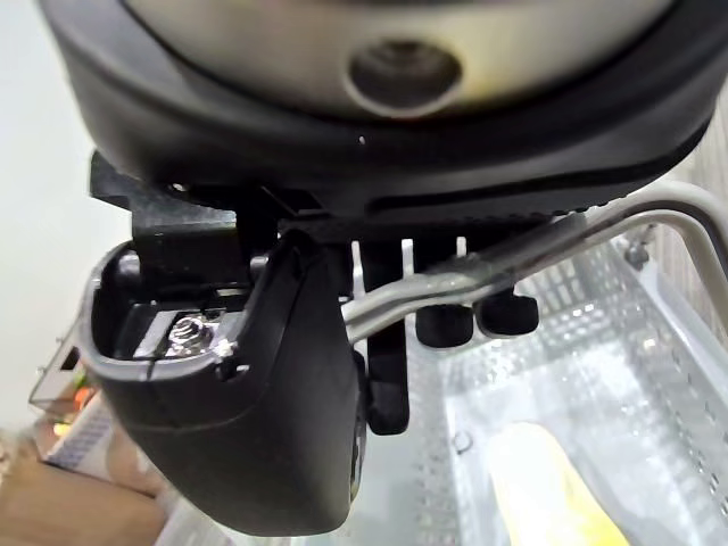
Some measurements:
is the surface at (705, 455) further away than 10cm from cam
Yep
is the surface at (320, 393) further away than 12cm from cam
Nope
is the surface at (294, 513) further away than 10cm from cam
Nope
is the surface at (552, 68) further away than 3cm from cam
Yep
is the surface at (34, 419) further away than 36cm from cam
Yep
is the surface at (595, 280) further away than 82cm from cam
Nope
